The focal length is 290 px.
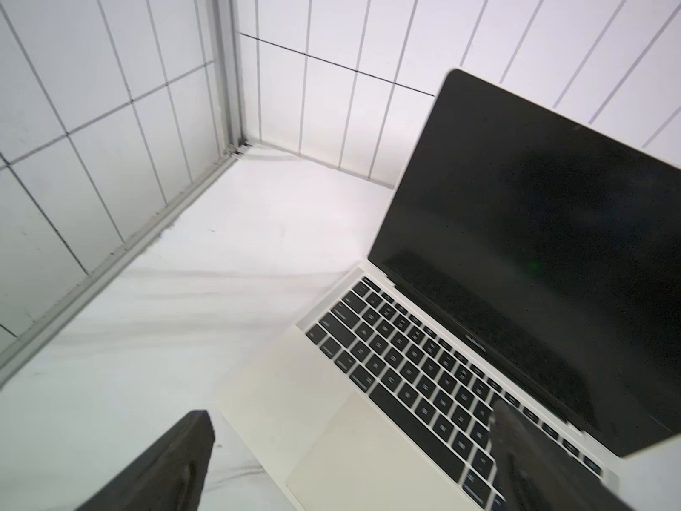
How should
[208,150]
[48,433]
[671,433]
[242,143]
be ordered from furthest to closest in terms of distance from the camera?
[242,143] > [208,150] > [671,433] > [48,433]

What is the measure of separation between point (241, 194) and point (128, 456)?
0.974 feet

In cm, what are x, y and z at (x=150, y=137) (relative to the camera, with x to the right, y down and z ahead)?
(-24.1, -14.0, 35.9)

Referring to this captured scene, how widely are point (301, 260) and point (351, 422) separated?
172 mm

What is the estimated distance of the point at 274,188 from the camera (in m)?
0.425

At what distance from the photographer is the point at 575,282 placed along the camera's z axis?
0.239m

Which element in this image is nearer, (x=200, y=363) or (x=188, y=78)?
(x=200, y=363)

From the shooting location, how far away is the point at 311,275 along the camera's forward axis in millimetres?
331

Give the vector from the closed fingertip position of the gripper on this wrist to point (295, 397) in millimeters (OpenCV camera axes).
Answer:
(-37, 63, 148)

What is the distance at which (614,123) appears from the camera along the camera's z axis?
14.16 inches

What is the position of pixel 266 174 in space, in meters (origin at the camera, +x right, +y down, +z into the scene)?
(-0.115, -0.117, 0.441)

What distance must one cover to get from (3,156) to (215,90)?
276 millimetres

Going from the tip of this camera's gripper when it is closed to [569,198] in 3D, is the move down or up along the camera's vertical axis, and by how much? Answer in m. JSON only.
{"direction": "up", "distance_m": 0.091}

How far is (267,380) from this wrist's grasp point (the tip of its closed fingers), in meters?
0.172

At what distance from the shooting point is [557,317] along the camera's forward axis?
0.259 m

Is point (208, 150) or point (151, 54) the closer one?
point (151, 54)

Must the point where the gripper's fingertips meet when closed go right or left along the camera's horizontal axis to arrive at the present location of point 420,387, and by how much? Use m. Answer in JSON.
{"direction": "right", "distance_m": 0.077}

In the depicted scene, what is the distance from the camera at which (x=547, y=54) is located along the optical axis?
1.117 feet

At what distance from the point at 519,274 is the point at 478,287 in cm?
3.8

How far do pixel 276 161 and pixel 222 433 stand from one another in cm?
37.0

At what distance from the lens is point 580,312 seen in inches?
9.71

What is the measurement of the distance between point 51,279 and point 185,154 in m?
0.218

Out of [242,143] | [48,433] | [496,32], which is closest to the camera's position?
[48,433]

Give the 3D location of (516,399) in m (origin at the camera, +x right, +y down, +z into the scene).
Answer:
(0.174, 0.133, 0.287)

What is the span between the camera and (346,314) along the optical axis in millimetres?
305

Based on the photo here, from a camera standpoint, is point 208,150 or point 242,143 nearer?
point 208,150

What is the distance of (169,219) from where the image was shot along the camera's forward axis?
1.177ft
